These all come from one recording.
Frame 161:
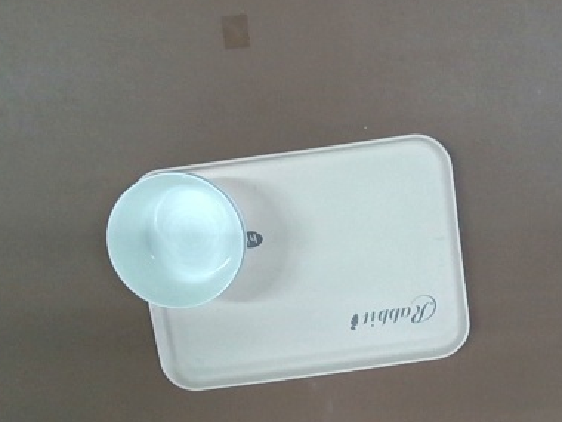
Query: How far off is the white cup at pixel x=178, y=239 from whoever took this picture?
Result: 21.9in.
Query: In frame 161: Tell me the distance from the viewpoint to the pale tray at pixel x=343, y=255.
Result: 21.8in.
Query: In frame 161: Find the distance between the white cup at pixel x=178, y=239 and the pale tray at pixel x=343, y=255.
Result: 6.2in.
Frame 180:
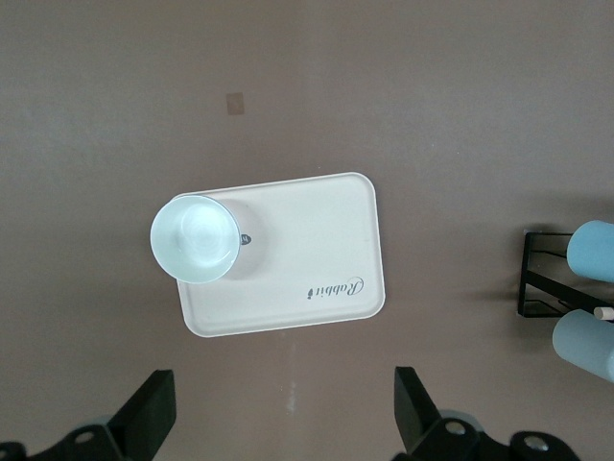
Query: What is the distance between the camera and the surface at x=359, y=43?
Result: 20.3in.
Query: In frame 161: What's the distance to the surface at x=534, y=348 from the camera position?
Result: 21.4in.
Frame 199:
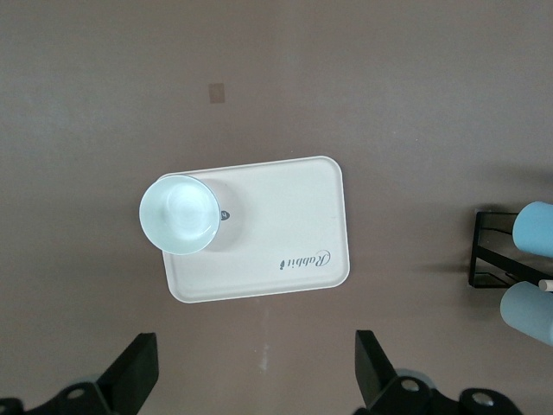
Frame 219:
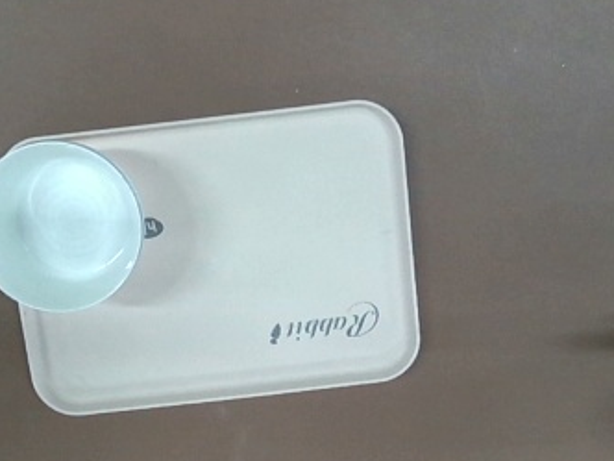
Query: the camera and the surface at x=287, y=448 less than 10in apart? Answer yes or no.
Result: No.
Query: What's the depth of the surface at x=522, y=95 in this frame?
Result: 21.7in.
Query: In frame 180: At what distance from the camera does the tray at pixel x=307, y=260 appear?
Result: 22.0in.
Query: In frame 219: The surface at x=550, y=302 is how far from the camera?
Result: 22.8in.
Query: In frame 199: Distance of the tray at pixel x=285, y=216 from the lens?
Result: 21.9in.
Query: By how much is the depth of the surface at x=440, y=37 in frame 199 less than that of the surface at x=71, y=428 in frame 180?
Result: 3.2in.
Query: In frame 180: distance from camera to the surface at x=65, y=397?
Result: 23.2in.
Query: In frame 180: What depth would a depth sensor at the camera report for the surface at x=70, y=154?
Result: 21.1in.
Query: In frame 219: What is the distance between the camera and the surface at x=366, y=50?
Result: 21.2in.
